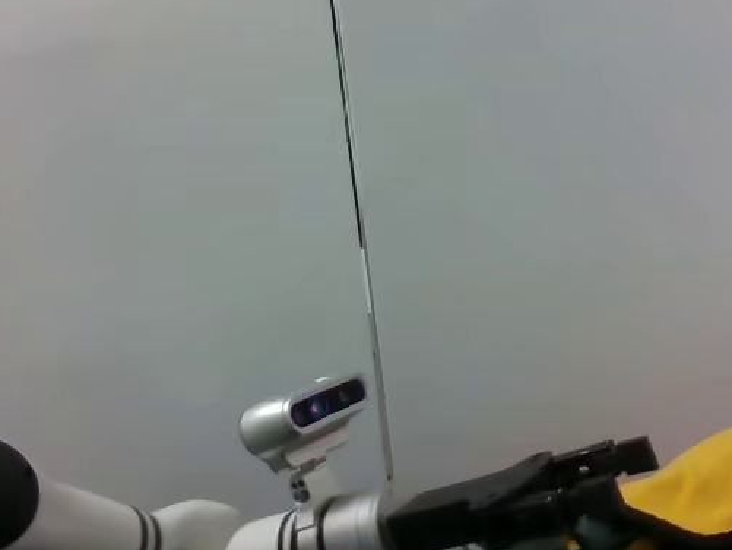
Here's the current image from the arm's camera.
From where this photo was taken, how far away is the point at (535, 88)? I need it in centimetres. 86.4 centimetres
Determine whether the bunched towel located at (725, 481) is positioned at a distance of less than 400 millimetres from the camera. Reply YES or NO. NO
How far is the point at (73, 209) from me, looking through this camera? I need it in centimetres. 79.2 centimetres
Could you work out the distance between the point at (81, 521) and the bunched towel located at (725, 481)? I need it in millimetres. 399 millimetres
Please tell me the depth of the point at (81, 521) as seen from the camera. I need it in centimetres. 52.6 centimetres
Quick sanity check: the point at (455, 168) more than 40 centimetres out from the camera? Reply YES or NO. YES
